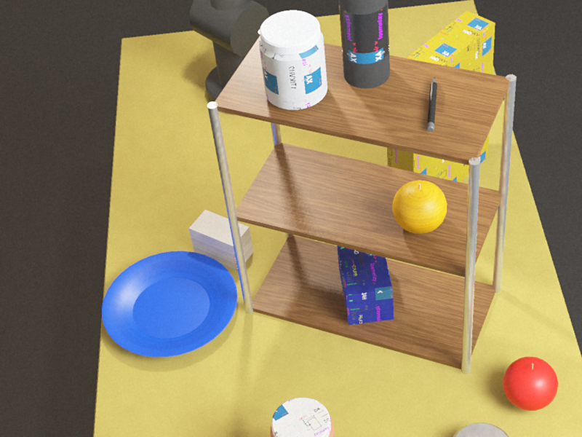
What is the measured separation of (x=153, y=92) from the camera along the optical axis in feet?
6.952

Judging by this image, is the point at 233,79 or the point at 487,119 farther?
the point at 233,79

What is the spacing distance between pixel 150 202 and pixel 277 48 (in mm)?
642

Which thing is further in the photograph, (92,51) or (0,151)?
(92,51)

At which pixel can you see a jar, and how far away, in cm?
[292, 60], 134.5 cm

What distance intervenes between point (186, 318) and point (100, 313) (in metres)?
0.985

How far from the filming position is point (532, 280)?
1720 millimetres

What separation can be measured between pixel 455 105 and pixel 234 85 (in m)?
0.287

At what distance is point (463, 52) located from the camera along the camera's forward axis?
168.4 cm

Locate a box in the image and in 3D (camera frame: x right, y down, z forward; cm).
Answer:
(365, 286), at (11.0, 10.0, 163.9)

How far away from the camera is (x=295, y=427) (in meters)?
1.425

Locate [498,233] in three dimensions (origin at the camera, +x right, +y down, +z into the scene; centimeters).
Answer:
(30.0, 2.2, 161.5)

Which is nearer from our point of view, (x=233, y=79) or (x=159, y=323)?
(x=233, y=79)

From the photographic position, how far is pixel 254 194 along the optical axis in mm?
1602

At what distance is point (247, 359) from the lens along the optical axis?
1664mm

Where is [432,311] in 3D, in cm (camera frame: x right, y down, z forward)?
(21.4, 14.0, 168.5)

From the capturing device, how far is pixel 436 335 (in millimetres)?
1654

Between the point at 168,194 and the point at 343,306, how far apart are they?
1.329 ft

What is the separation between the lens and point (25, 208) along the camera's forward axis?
9.624 feet
